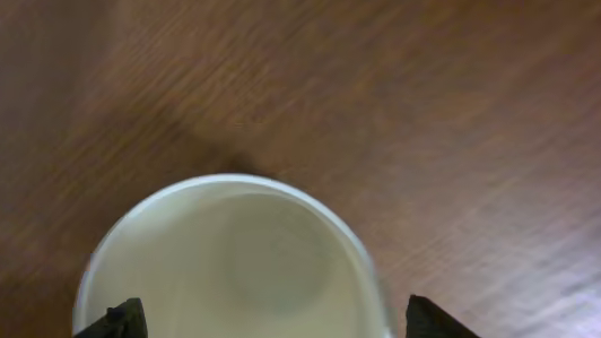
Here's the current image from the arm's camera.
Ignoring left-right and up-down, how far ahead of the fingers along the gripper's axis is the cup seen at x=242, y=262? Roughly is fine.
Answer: Around 7 centimeters forward.
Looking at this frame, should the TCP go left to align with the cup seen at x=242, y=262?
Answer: yep
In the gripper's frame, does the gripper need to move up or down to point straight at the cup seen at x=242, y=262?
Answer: You'd move down.
